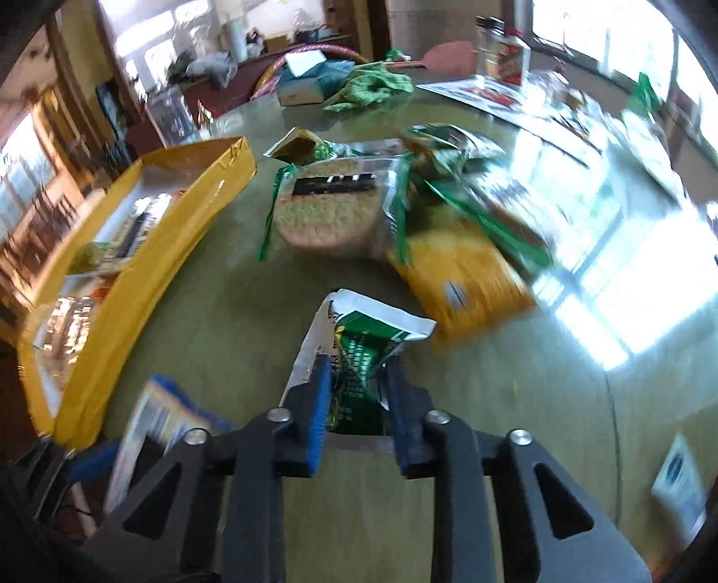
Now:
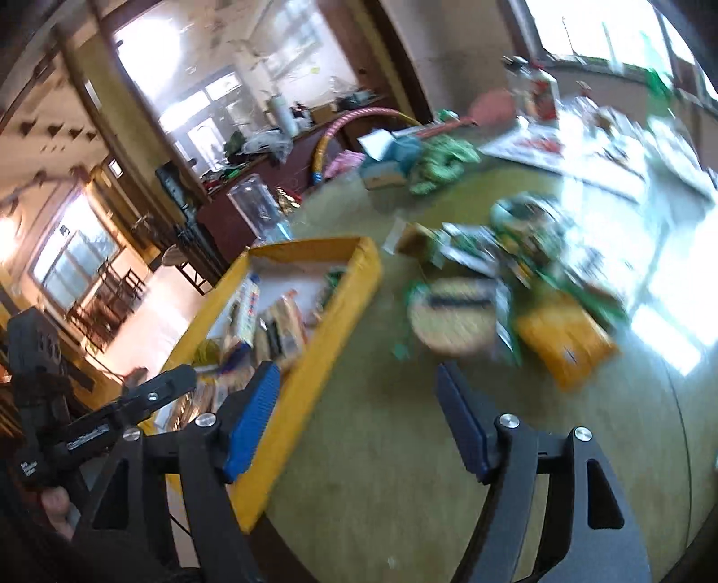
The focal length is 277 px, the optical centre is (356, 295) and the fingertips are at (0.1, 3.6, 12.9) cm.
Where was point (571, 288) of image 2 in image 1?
[473, 208]
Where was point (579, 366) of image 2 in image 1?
[468, 311]
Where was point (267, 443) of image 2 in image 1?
[89, 352]
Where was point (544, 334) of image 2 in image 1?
[423, 259]
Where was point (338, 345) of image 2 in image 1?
[184, 244]
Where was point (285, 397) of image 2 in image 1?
[108, 297]
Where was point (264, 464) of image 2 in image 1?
[89, 377]
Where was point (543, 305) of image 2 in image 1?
[433, 230]
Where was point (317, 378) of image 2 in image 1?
[152, 279]
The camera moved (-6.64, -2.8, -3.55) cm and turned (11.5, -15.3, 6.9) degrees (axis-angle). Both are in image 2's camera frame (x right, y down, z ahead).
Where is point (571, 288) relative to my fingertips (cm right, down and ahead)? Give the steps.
Same point in image 1: (473, 208)
Lens distortion: too large to triangulate
Depth by eye ≈ 16.5 cm
Right of the camera ≈ 16.6 cm
Down from the camera ≈ -0.6 cm
From the fingertips = (right, down, depth) − fingertips = (16.6, -0.6, 16.5) − (0.1, 3.6, 12.9) = (16.5, -4.2, 3.6) cm
Would closing now pinch that exact spot? no
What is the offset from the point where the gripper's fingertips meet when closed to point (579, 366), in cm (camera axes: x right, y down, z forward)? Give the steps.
Same point in image 1: (468, 311)
Lens distortion: too large to triangulate
Depth by eye ≈ 13.8 cm
Right of the camera ≈ 15.2 cm
Down from the camera ≈ 4.8 cm
From the fingertips = (right, down, depth) − fingertips = (15.2, 4.8, 13.8) − (0.1, 3.6, 12.9) = (15.1, 1.2, 0.9) cm
Would closing now pinch that exact spot? no
